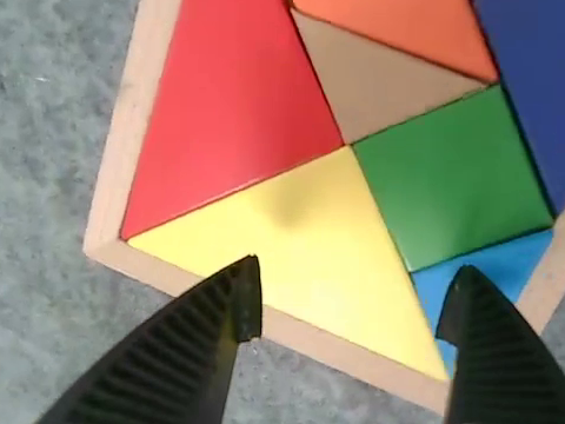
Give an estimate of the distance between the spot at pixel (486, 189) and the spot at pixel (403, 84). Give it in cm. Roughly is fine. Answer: About 3 centimetres, straight-line.
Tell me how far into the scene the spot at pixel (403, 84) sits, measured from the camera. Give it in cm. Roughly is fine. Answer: 13 centimetres or so.
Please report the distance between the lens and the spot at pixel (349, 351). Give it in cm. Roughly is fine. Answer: Roughly 16 centimetres.
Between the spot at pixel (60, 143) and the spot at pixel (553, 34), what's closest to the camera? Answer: I'd say the spot at pixel (553, 34).
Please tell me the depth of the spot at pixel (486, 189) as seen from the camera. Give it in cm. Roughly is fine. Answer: 13 centimetres or so.
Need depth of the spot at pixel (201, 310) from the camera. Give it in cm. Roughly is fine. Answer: That's 11 centimetres.
